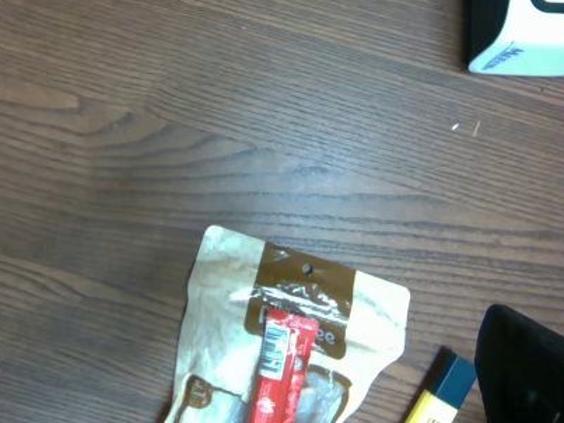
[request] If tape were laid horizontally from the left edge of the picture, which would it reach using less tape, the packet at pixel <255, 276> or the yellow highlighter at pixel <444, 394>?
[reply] The packet
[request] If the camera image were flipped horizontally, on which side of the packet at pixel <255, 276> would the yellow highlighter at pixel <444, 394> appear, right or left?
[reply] Left
